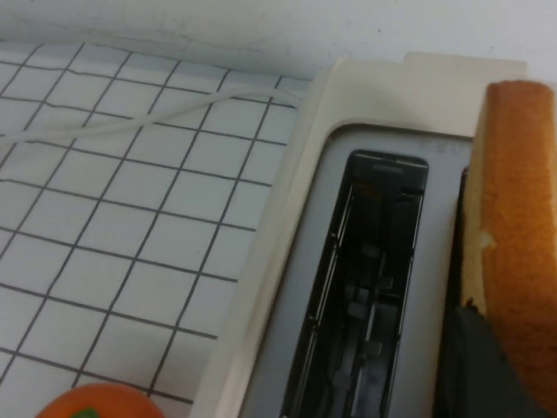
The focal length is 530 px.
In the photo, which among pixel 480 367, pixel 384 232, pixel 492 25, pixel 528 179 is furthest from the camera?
pixel 492 25

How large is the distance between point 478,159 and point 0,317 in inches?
14.01

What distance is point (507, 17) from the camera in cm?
35.1

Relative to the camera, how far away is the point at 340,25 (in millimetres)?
397

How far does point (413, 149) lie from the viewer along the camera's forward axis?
181mm

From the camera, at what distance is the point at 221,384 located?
0.141m

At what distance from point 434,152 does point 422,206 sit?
2.3 cm

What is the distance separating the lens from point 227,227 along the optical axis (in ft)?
1.263

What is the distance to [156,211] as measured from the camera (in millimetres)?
407

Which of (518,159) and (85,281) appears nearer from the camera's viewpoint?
(518,159)

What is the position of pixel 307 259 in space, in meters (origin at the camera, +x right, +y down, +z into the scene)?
(0.009, 0.016, 0.163)

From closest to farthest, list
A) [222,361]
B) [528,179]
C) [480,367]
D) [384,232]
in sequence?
[480,367]
[528,179]
[222,361]
[384,232]

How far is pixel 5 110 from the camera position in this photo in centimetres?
49.3

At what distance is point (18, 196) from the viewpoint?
0.432 metres

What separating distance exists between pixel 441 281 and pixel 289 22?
12.26 inches

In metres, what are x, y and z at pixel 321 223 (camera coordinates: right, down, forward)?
(0.014, 0.005, 0.170)

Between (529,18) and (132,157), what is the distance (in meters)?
0.315

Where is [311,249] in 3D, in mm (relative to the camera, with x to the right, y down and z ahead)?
(11, 13, 165)

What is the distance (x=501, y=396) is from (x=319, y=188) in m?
0.115

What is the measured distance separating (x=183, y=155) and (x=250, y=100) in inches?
2.96

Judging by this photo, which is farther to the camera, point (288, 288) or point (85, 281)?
point (85, 281)

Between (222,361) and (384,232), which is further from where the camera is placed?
(384,232)

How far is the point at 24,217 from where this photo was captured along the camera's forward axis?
16.54 inches
